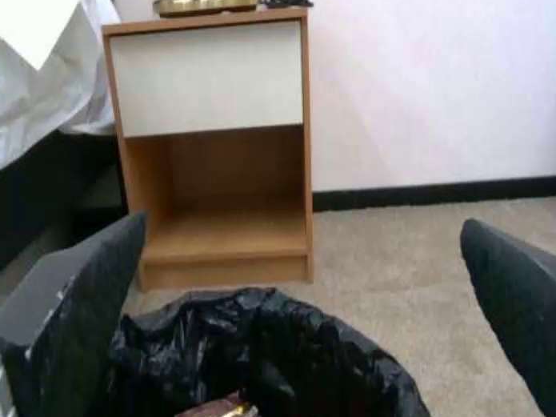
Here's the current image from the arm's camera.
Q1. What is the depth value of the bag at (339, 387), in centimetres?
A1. 29.8 cm.

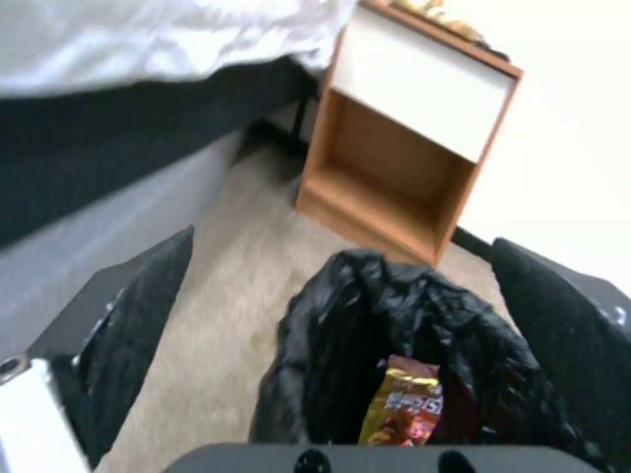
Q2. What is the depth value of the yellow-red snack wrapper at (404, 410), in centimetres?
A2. 32.5 cm.

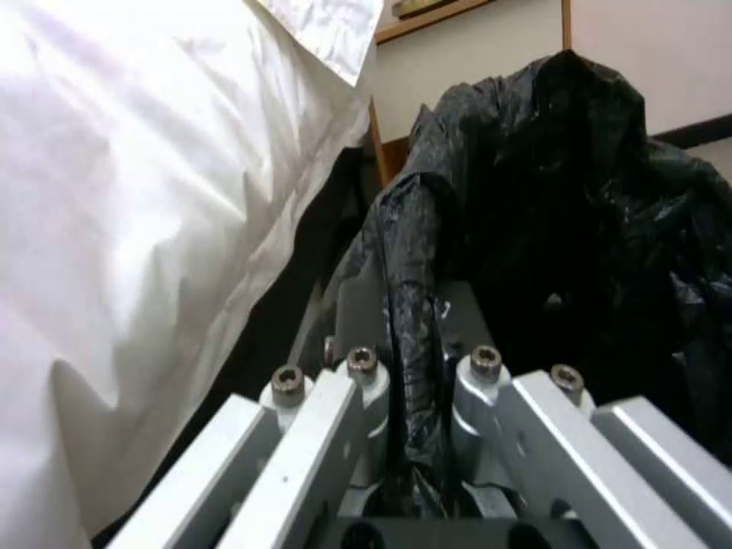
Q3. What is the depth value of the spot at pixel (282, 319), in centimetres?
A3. 43.7 cm.

